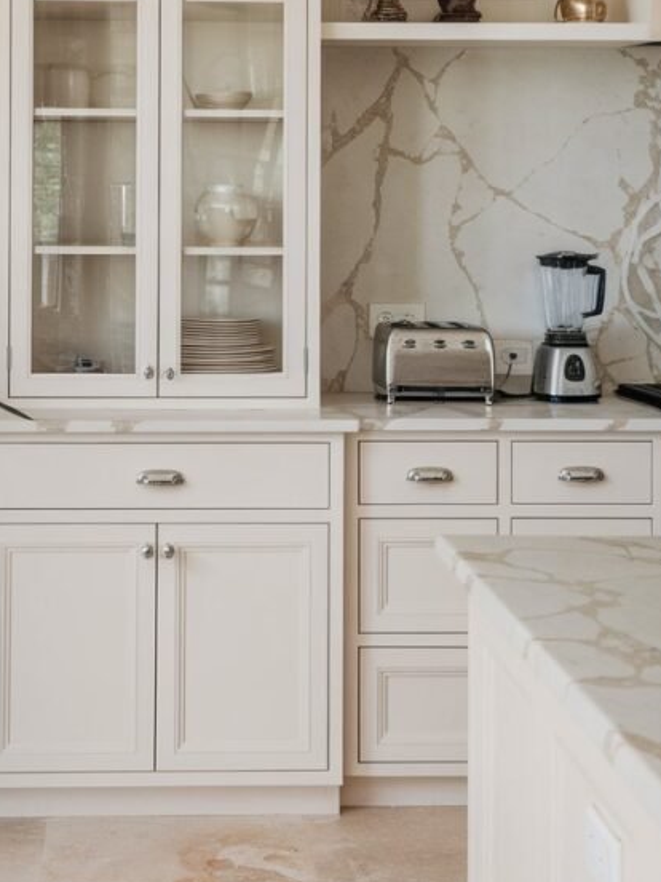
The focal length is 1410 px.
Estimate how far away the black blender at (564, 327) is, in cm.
358.0
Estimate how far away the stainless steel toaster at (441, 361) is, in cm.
344.9
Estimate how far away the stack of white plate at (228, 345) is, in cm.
331.6
